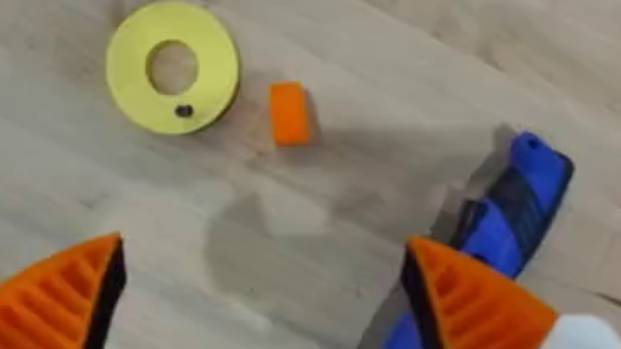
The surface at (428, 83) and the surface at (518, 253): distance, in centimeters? 12.8 cm
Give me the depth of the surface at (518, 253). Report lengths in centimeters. 41.3 cm
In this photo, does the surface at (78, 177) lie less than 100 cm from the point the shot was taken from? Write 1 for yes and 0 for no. 1
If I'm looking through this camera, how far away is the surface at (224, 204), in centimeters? 43.6 cm
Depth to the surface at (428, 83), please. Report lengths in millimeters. 440 mm
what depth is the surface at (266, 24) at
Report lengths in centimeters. 43.2 cm
